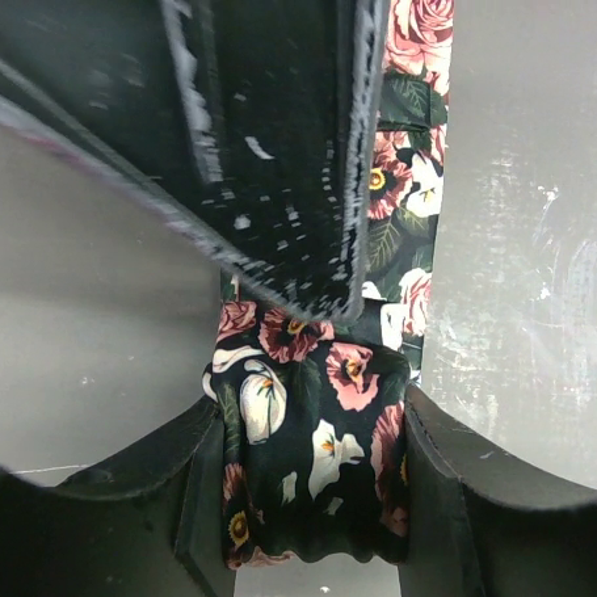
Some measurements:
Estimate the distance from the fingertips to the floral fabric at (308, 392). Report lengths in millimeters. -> around 41 millimeters
